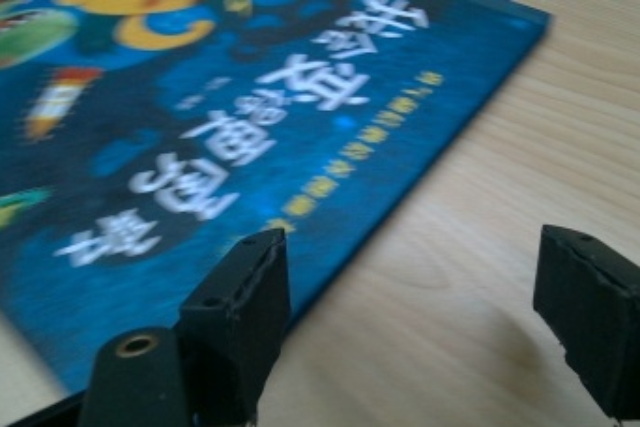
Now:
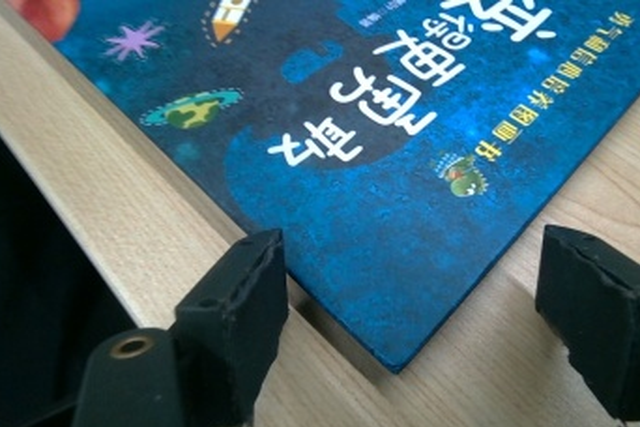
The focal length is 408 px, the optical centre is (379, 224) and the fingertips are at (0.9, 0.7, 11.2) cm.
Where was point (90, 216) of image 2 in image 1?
out of view
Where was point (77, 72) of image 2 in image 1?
out of view
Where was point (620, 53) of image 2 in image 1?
[424, 112]
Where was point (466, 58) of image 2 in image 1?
[278, 133]
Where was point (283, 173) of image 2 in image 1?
[73, 274]
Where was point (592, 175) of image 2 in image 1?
[390, 238]
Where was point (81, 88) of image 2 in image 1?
out of view
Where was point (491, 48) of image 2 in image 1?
[302, 120]
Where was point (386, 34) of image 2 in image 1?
[201, 116]
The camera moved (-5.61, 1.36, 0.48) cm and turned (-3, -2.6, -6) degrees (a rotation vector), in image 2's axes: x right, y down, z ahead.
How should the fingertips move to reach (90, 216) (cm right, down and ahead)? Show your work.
Match in image 1: out of view, so can't triangulate
Depth ≈ 11.8 cm
Right of the camera = (x - centre x) × depth / focal length = (90 - 379) × 11.8 / 408 = -8.4 cm
Down from the camera = (y - centre y) × depth / focal length = (216 - 224) × 11.8 / 408 = -0.2 cm
From the fingertips = (right, down, depth) - fingertips = (-8.4, -0.2, 11.8) - (0.9, 0.7, 11.2) = (-9.3, -0.9, 0.6) cm
Would closing now pinch that exact spot? no
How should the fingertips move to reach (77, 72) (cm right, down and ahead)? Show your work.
Match in image 1: out of view, so can't triangulate
Depth ≈ 14.9 cm
Right of the camera = (x - centre x) × depth / focal length = (77 - 379) × 14.9 / 408 = -11.0 cm
Down from the camera = (y - centre y) × depth / focal length = (72 - 224) × 14.9 / 408 = -5.6 cm
From the fingertips = (right, down, depth) - fingertips = (-11.0, -5.6, 14.9) - (0.9, 0.7, 11.2) = (-11.9, -6.3, 3.7) cm
Would closing now pinch that exact spot? no
